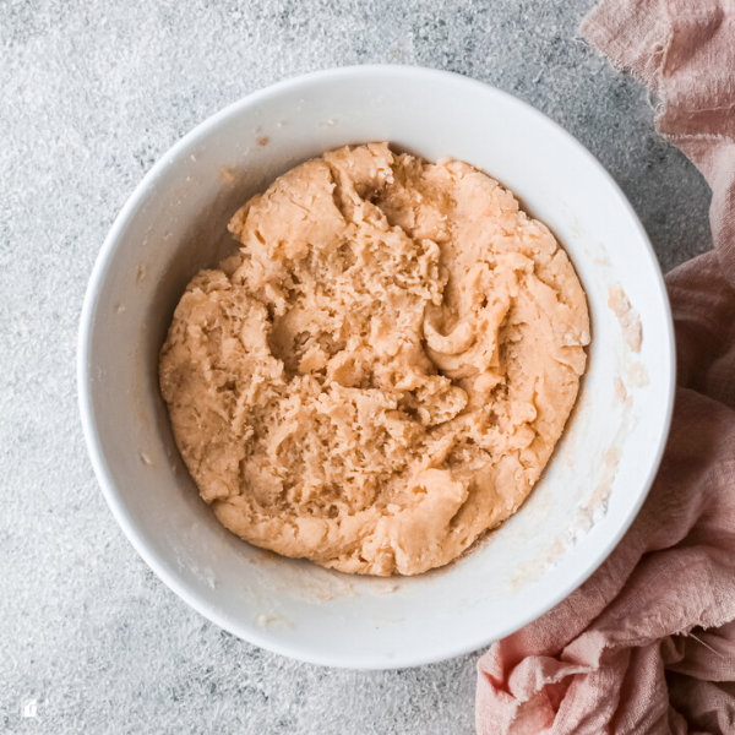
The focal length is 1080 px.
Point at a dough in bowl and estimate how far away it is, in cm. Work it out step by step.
Pixel: (374, 364)
Edge pixels: (238, 533), (510, 195)
Apparent size = sqrt((510 - 238)^2 + (533 - 195)^2) = 434 px
True size ≈ 18.5 cm
Depth = focal length * true size / apparent size = 1080 * 18.5 / 434 = 46.0 cm
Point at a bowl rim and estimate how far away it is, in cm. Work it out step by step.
Pixel: (86, 373)
Edge pixels: (282, 652), (390, 64)
Apparent size = sqrt((390 - 282)^2 + (652 - 64)^2) = 598 px
True size ≈ 23.2 cm
Depth = focal length * true size / apparent size = 1080 * 23.2 / 598 = 41.9 cm
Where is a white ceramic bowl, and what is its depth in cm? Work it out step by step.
Pixel: (201, 238)
Edge pixels: (245, 101), (500, 635)
Apparent size = sqrt((500 - 245)^2 + (635 - 101)^2) = 592 px
True size ≈ 24.1 cm
Depth = focal length * true size / apparent size = 1080 * 24.1 / 592 = 44.0 cm
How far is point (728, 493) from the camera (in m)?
0.472
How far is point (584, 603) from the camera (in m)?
0.482
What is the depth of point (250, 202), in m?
0.461
